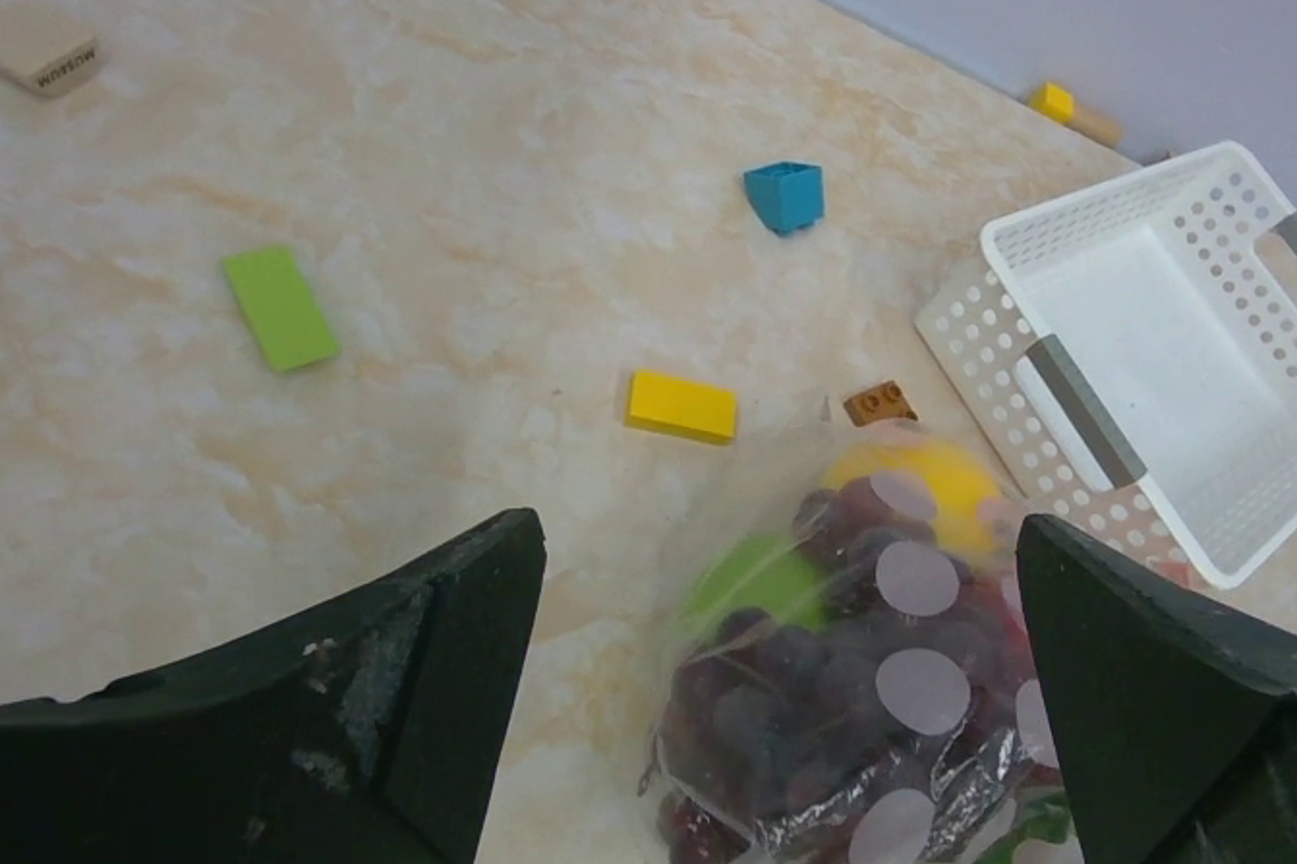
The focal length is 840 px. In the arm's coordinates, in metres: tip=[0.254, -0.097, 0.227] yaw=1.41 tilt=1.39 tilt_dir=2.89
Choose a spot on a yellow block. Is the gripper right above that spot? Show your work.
Yellow block: at (683, 408)
Where the gripper would land: (546, 722)
Error right in the picture: about 0.043 m
Error up in the picture: about 0.141 m
Picture right, in the arm's axes = (cos(yaw), sin(yaw)) = (cos(1.41), sin(1.41)) = (0.160, 0.987)
Picture up, in the arm's axes = (-sin(yaw), cos(yaw)) = (-0.987, 0.160)
Move = error right * picture right + error up * picture up = 0.043 * (0.160, 0.987) + 0.141 * (-0.987, 0.160) = (-0.132, 0.065) m
New position = tip + move = (0.254, -0.097) + (-0.132, 0.065) = (0.122, -0.032) m
Length of the move = sqrt((-0.132)^2 + 0.065^2) = 0.147 m
Lined up (within 0.02 m)? 0.147 >= 0.02, so no
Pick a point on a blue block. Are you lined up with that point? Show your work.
Blue block: at (785, 184)
Where the gripper would land: (546, 722)
Error right in the picture: about 0.087 m
Error up in the picture: about 0.282 m
Picture right, in the arm's axes = (cos(yaw), sin(yaw)) = (cos(1.41), sin(1.41)) = (0.160, 0.987)
Picture up, in the arm's axes = (-sin(yaw), cos(yaw)) = (-0.987, 0.160)
Move = error right * picture right + error up * picture up = 0.087 * (0.160, 0.987) + 0.282 * (-0.987, 0.160) = (-0.264, 0.131) m
New position = tip + move = (0.254, -0.097) + (-0.264, 0.131) = (-0.010, 0.034) m
Length of the move = sqrt((-0.264)^2 + 0.131^2) = 0.295 m
Lined up (within 0.02 m)? 0.295 >= 0.02, so no
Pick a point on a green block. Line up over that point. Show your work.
Green block: at (290, 329)
Where the gripper would land: (546, 722)
Error right in the picture: about -0.122 m
Error up in the picture: about 0.138 m
Picture right, in the arm's axes = (cos(yaw), sin(yaw)) = (cos(1.41), sin(1.41)) = (0.160, 0.987)
Picture up, in the arm's axes = (-sin(yaw), cos(yaw)) = (-0.987, 0.160)
Move = error right * picture right + error up * picture up = -0.122 * (0.160, 0.987) + 0.138 * (-0.987, 0.160) = (-0.156, -0.098) m
New position = tip + move = (0.254, -0.097) + (-0.156, -0.098) = (0.098, -0.195) m
Length of the move = sqrt((-0.156)^2 + (-0.098)^2) = 0.184 m
Lined up to begin with (within 0.02 m)? 0.184 >= 0.02, so no
